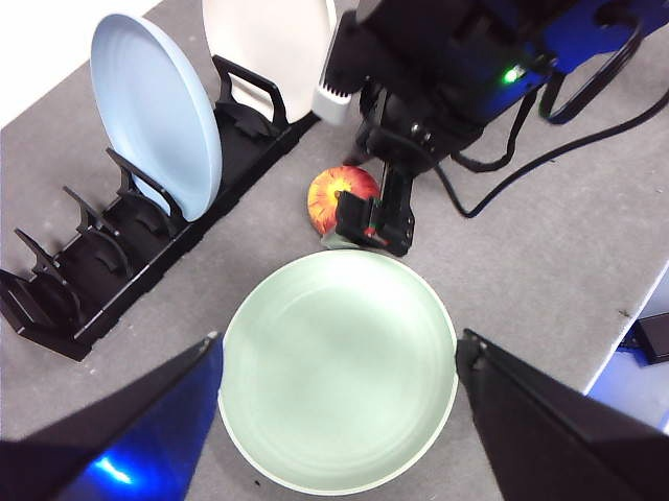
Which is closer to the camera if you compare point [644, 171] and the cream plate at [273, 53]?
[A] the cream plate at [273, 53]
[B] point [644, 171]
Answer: B
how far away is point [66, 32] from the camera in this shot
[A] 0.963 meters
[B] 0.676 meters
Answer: B
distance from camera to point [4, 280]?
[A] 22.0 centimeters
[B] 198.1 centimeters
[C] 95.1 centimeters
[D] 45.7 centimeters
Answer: D
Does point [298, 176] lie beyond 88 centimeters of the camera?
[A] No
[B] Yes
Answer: A
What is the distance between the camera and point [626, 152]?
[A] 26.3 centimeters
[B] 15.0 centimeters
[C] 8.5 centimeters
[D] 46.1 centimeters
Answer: D
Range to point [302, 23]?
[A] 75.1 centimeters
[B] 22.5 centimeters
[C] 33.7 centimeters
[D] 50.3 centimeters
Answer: D
